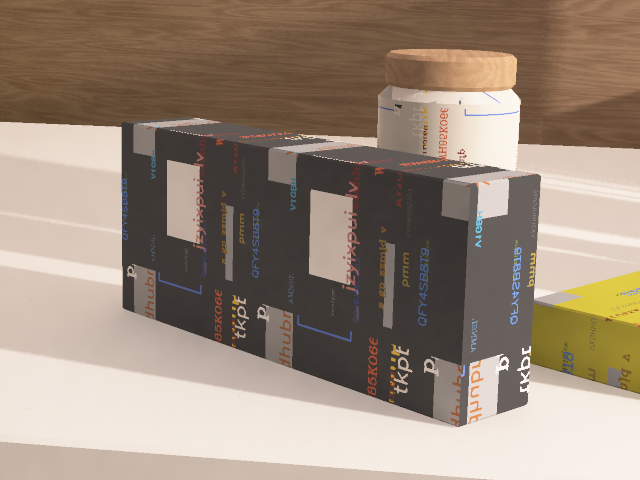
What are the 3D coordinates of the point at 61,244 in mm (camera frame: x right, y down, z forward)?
(-144, 3, 735)

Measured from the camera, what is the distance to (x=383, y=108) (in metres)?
0.597

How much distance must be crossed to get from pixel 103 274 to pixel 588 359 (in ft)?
0.871

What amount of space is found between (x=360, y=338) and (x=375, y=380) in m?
0.016

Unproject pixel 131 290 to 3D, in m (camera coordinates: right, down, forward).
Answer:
(-0.085, 0.023, 0.595)

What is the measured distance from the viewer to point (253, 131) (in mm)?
563

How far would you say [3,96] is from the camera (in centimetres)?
398.6

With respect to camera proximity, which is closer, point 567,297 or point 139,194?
point 567,297

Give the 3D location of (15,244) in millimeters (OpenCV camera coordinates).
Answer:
(-169, 2, 733)

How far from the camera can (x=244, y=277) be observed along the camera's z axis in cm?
53.4

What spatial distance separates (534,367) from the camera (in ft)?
1.739

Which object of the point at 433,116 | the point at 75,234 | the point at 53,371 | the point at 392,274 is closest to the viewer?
the point at 392,274

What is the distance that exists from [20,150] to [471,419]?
27.85 inches

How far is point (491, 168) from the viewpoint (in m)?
0.475

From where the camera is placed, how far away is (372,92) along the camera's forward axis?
3464mm

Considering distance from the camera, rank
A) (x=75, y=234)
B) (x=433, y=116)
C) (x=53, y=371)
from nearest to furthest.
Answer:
(x=53, y=371)
(x=433, y=116)
(x=75, y=234)

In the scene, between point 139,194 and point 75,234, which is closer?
point 139,194

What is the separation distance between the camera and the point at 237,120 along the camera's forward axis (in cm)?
365.3

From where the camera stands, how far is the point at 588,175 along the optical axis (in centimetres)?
102.9

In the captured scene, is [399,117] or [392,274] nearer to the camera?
[392,274]

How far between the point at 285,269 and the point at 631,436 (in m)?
0.146

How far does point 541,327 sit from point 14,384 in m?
0.207

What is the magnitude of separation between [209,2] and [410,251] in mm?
3247
